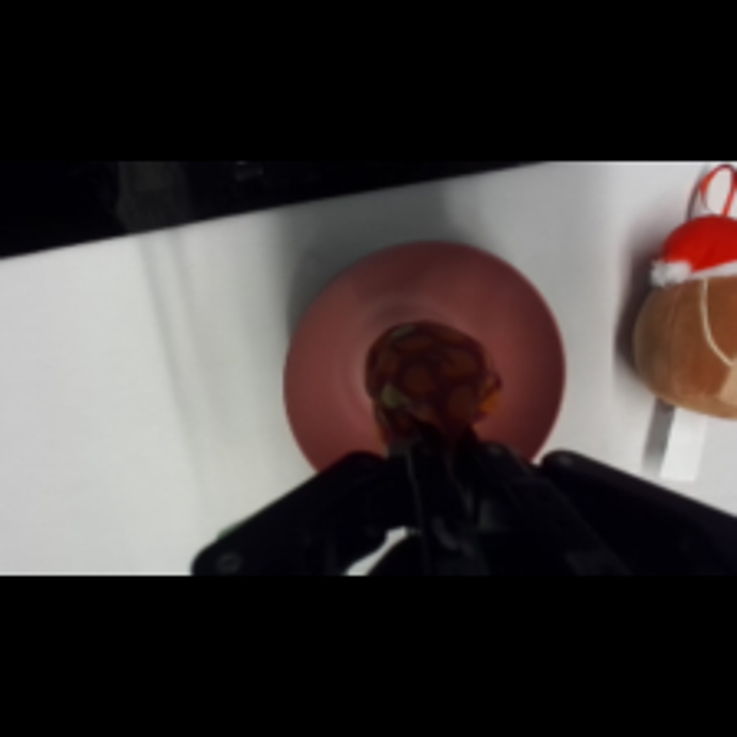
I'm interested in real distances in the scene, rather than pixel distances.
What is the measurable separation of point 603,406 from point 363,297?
0.213m

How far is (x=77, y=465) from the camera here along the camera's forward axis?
0.307 meters

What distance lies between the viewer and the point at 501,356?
28.7 cm

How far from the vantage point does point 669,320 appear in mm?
255

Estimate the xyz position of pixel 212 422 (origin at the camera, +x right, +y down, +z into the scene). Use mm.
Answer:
(-121, 38, 305)

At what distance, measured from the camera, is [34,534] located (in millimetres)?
318

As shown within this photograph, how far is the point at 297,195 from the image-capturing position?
0.269 meters

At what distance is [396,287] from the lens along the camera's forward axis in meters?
0.276

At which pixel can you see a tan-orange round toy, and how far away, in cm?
(692,337), 24.4 cm

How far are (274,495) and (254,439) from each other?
0.050 m

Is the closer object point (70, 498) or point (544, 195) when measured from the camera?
point (544, 195)

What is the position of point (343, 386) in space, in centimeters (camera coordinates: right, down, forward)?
(-1.9, 1.0, 29.6)

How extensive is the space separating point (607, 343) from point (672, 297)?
6.0cm

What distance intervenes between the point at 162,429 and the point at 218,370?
0.213ft

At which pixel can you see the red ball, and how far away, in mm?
[432,373], 145 mm

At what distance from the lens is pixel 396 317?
0.947 feet

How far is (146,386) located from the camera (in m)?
0.297

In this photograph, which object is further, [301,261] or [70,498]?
[70,498]

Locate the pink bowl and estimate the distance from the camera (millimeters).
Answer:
(330, 370), 286 millimeters

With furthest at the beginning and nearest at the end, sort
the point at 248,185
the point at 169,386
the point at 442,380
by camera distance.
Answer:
the point at 169,386
the point at 248,185
the point at 442,380
